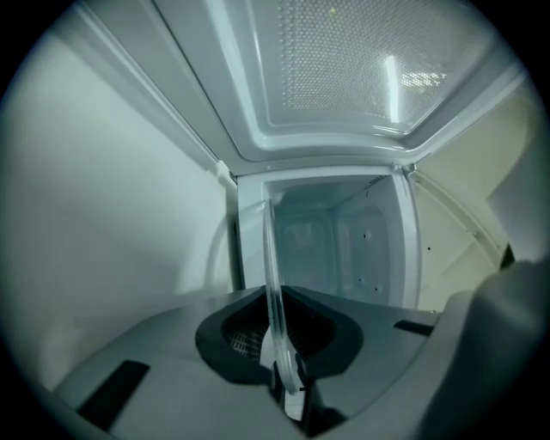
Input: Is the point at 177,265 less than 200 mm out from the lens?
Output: Yes
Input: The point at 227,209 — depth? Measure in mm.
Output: 159 mm
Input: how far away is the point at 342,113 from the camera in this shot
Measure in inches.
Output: 2.8 in
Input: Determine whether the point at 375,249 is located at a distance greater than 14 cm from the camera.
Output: Yes
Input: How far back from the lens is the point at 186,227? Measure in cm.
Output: 8.6 cm
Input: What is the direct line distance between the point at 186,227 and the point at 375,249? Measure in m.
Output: 0.280 m
